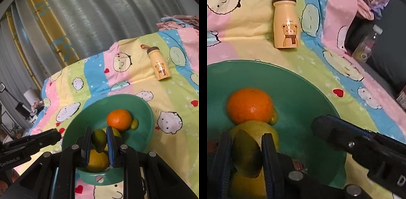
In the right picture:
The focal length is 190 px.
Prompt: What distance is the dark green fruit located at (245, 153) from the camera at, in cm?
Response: 10.5

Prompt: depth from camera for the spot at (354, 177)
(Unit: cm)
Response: 28.1

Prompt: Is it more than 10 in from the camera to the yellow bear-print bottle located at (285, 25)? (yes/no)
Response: Yes.

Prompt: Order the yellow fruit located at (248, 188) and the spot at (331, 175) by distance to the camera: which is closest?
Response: yellow fruit located at (248, 188)

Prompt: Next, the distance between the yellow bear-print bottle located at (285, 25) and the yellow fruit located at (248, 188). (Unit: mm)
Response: 385

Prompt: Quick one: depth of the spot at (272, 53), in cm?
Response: 44.4

